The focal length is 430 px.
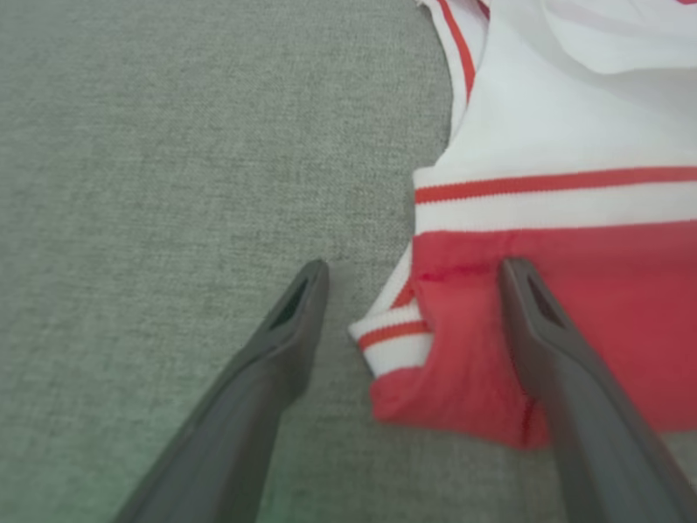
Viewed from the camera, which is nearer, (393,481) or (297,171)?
(393,481)

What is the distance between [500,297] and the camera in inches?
3.71

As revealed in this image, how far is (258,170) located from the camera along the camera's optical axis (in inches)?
4.78

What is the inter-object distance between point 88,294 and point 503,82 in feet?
0.41

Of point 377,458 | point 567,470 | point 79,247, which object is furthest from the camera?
point 79,247

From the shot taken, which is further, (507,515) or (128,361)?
(128,361)

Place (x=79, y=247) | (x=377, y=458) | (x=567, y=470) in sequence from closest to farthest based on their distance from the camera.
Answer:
(x=567, y=470) → (x=377, y=458) → (x=79, y=247)

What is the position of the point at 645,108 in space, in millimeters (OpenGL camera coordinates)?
(88, 46, -113)

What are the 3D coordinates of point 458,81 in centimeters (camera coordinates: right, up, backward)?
(3.6, 5.9, -13.3)

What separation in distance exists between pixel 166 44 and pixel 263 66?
39 millimetres

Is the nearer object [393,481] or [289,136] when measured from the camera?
[393,481]

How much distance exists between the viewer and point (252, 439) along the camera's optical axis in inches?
2.84

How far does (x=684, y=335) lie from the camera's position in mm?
85

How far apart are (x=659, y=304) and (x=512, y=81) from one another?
77 millimetres

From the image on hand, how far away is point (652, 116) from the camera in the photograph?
0.367 ft

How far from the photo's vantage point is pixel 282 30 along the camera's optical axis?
6.20 inches

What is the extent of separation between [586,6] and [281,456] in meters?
0.16

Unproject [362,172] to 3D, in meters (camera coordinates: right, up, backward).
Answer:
(0.004, 0.025, -0.119)

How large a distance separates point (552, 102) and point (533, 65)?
1.7 centimetres

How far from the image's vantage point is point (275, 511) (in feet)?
0.27

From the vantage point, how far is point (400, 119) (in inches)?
5.07

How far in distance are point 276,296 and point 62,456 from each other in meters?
0.05

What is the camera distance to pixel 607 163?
0.10m
